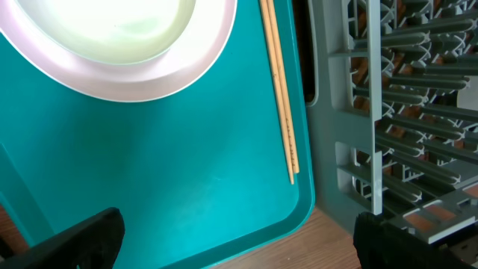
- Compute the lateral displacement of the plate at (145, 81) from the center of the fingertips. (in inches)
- Left by 3 inches.
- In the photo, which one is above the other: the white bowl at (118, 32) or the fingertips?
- The white bowl at (118, 32).
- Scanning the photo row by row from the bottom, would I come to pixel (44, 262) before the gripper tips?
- Yes.
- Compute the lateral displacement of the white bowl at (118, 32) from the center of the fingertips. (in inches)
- Left by 4 inches.
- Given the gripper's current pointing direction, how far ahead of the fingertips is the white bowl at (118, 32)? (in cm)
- Approx. 16 centimetres.
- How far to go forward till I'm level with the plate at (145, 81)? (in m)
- Approx. 0.15 metres.
